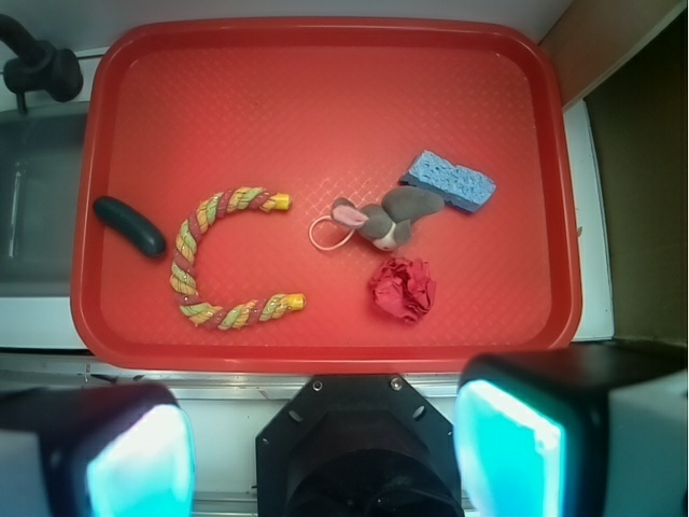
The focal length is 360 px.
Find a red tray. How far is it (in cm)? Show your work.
Pixel: (317, 110)
Opposite edges: (80, 195), (571, 195)
Apparent size = 571 - 80 = 491 px
Actual size ≈ 40.4 cm
Distance from the camera = focal length · actual size / apparent size = 360 · 40.4 / 491 = 29.6 cm
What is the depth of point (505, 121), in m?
0.30
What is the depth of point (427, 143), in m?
0.30
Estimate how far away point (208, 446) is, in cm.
27.5
